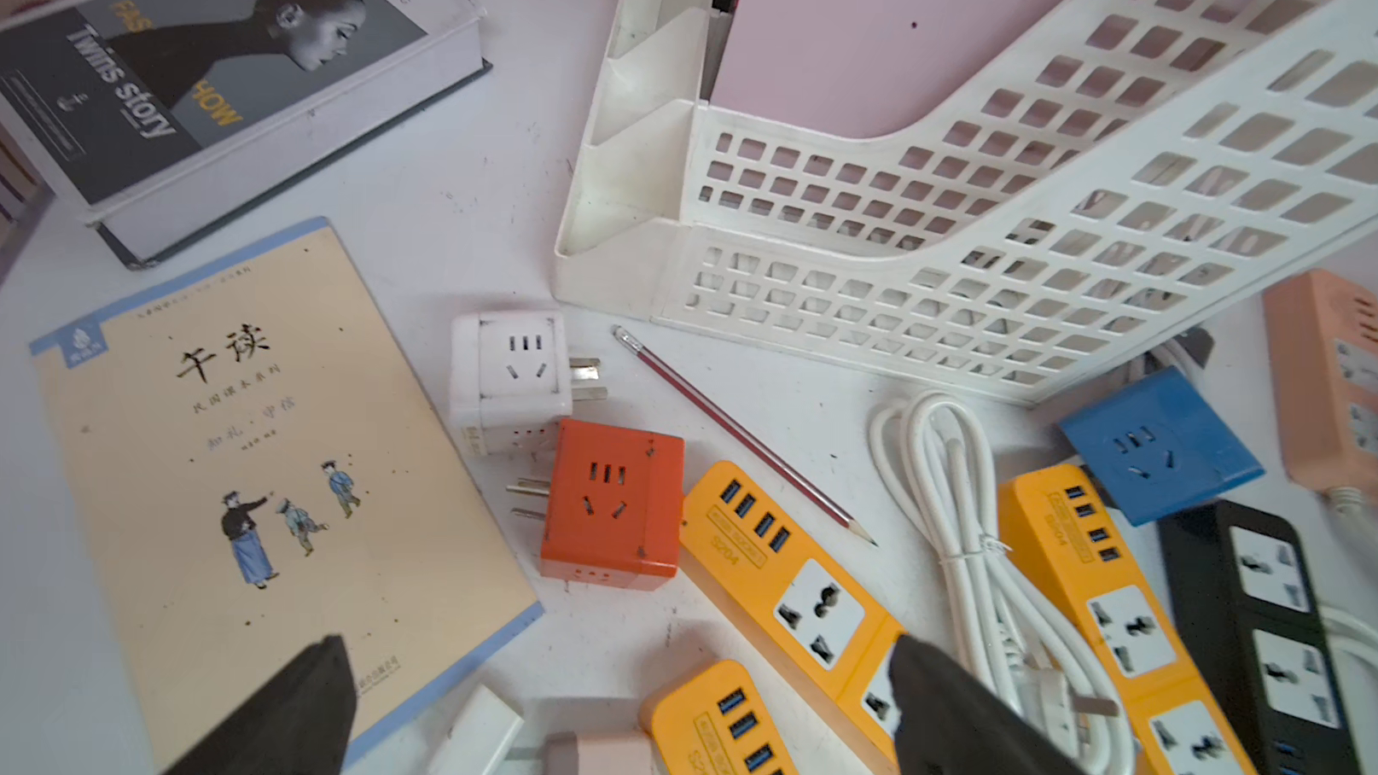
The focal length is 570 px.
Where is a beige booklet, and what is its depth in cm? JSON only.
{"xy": [283, 512], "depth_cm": 28.4}
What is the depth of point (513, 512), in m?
0.297
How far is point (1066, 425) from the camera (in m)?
0.322
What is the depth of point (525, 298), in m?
0.357
